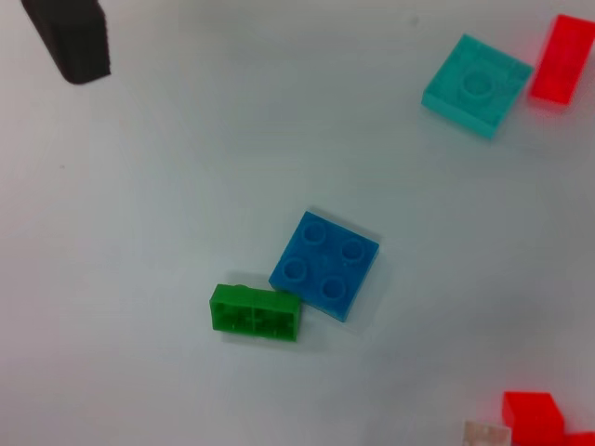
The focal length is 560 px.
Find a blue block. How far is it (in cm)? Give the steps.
Pixel: (325, 262)
Endpoints: (306, 301), (343, 227)
Size in pixels = √((343 − 306)² + (301 − 227)²) = 83 px
True size ≈ 3.1 cm
Distance from the camera = focal length × true size / size in pixels = 560 × 3.1 / 83 = 20.9 cm
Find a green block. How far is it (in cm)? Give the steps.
Pixel: (243, 310)
Endpoints: (210, 305), (298, 318)
Size in pixels = √((298 − 210)² + (318 − 305)²) = 89 px
True size ≈ 3.2 cm
Distance from the camera = focal length × true size / size in pixels = 560 × 3.2 / 89 = 20.1 cm
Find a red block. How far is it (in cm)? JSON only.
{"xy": [573, 34], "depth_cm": 21.0}
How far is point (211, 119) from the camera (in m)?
0.24
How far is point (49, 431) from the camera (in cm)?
20.4
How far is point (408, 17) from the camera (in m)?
0.24
